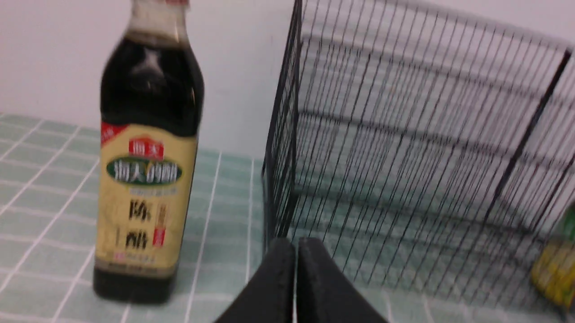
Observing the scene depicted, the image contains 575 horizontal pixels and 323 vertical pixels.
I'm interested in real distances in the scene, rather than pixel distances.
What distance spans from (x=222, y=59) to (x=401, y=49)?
0.241m

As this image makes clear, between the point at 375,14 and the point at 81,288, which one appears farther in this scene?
the point at 375,14

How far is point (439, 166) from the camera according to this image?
621mm

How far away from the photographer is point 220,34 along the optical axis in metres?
0.526

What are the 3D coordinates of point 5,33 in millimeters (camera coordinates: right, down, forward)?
(-356, -167, 507)

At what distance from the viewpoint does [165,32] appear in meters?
0.234

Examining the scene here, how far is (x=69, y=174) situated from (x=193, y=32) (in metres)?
0.231

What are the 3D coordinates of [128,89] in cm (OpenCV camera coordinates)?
(-9.3, -4.5, 23.4)

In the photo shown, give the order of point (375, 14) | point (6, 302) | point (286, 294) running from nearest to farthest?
point (286, 294) < point (6, 302) < point (375, 14)

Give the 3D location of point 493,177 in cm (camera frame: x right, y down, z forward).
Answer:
(30.8, 1.6, 61.8)

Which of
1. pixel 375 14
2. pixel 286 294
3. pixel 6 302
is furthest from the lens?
pixel 375 14

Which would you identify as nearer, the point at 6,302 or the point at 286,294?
the point at 286,294

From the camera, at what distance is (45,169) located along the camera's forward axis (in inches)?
18.55

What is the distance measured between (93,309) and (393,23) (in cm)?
47.0

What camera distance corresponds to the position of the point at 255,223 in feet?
1.606

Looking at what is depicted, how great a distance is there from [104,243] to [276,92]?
0.335 m

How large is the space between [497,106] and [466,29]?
0.416 ft

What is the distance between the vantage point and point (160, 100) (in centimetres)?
23.9

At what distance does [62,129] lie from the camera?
556 millimetres

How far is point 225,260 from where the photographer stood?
418 mm

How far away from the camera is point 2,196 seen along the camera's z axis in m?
0.412

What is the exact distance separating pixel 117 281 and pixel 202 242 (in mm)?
142

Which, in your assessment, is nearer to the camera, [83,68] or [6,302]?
[6,302]
